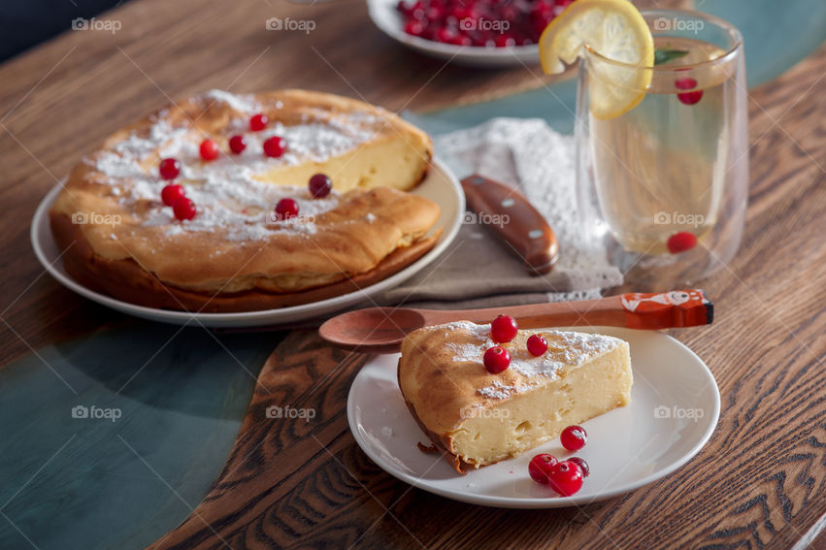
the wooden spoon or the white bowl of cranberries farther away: The white bowl of cranberries.
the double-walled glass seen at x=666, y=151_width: 95mm.
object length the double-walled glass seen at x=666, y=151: 157mm.
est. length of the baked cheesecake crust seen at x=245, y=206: 217mm.
